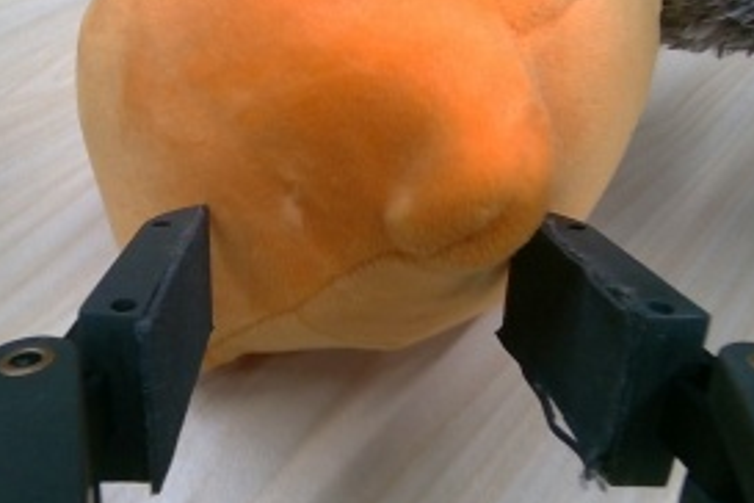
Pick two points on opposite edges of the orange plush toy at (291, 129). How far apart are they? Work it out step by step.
Physical span: about 10.6 cm
Edges: (84, 129), (631, 129)
Span in pixels = 631 - 84 = 547 px
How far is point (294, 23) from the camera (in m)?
0.098
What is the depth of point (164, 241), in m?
0.089
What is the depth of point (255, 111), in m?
0.105
